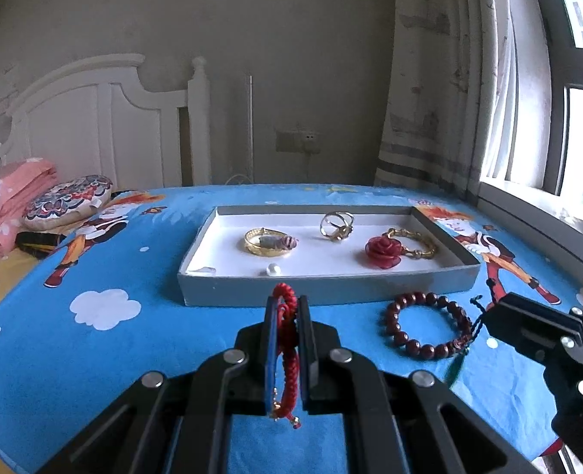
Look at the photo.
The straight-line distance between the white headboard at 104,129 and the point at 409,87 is 1193 mm.
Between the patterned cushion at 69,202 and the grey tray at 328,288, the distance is 811 mm.
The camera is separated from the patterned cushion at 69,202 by 593 mm.
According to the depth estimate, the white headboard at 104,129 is 871 mm from the camera.
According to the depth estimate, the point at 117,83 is 797 mm from the camera.
